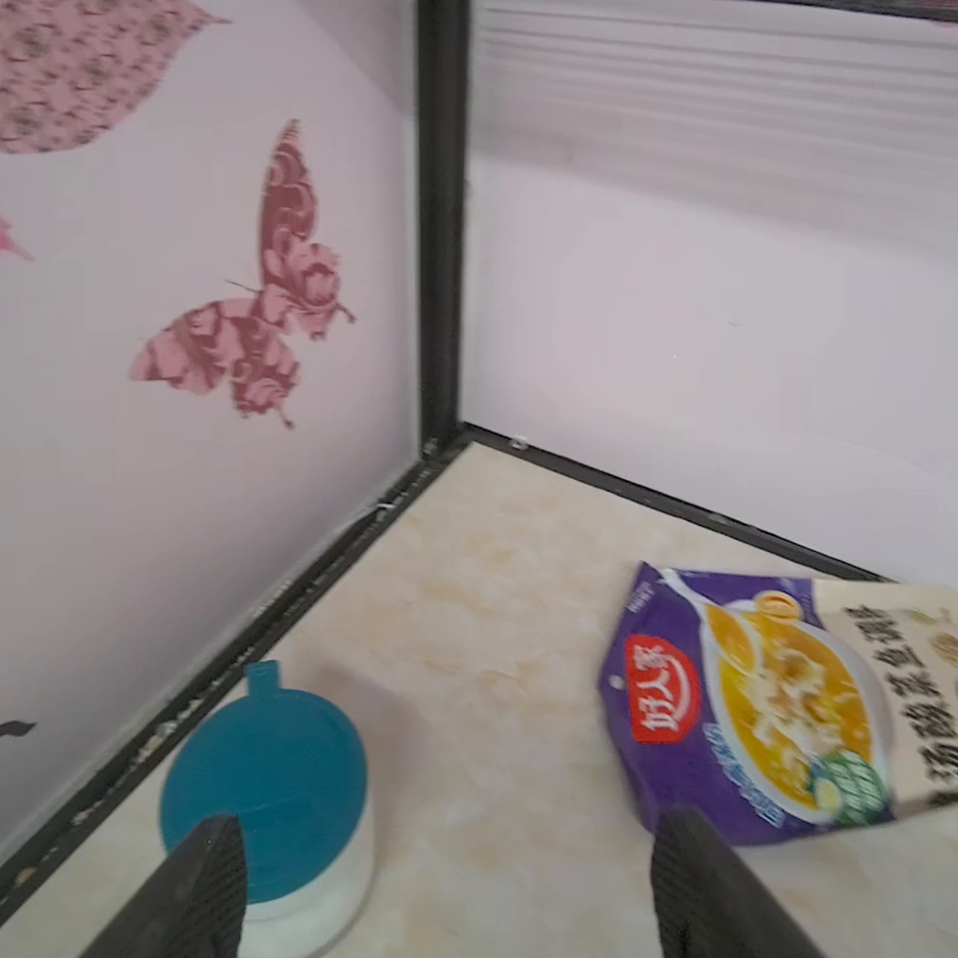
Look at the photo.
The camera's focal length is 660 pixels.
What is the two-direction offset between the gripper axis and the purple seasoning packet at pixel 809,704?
21.3 cm to the right / 19.3 cm down.
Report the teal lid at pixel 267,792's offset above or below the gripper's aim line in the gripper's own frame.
14.1 cm down.
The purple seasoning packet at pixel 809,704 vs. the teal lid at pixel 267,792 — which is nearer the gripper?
The teal lid.
